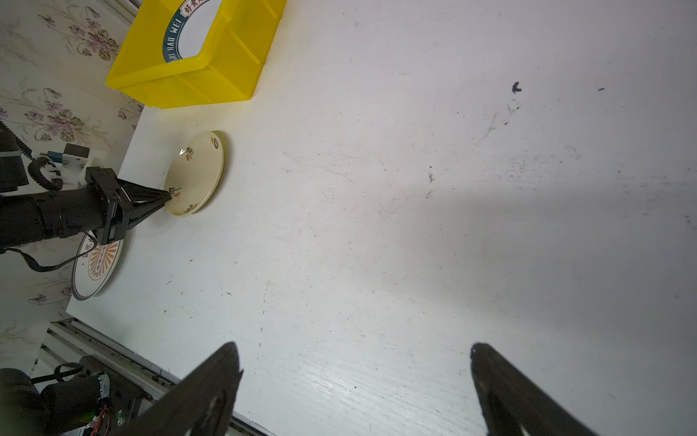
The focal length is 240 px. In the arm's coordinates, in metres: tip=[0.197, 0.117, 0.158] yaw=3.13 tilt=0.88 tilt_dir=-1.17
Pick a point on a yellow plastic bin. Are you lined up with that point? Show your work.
Yellow plastic bin: pixel (216, 76)
Spot straight below the gripper: (422, 323)
Offset right in the image: about -0.275 m
Offset up in the image: about 0.332 m
Image right, in the arm's axes = (cos(yaw), sin(yaw)) = (cos(3.13), sin(3.13)) = (-1.000, 0.012)
Image up, in the arm's axes = (-sin(yaw), cos(yaw)) = (-0.012, -1.000)
Move = offset right * image right + offset up * image up = -0.275 * (-1.000, 0.012) + 0.332 * (-0.012, -1.000) = (0.271, -0.335) m
Goal = tip + move = (0.197, 0.117) + (0.271, -0.335) = (0.468, -0.218) m
Length of the move = sqrt(0.271^2 + (-0.335)^2) = 0.431 m
Lined up (within 0.02 m)? 0.431 >= 0.02, so no
